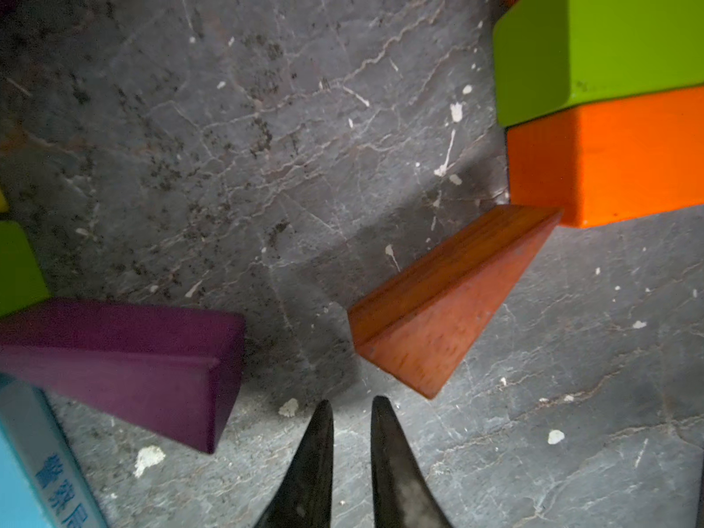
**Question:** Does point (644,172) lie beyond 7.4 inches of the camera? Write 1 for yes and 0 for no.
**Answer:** 0

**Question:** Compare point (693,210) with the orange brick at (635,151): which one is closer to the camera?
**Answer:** The orange brick at (635,151).

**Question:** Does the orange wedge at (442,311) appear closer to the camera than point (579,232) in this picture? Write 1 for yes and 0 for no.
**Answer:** 1

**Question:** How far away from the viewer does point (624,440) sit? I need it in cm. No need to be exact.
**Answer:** Roughly 13 centimeters.

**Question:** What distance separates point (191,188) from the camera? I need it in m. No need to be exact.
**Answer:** Roughly 0.09 meters.

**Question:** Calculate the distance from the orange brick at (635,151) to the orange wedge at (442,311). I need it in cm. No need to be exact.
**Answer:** Roughly 6 centimeters.

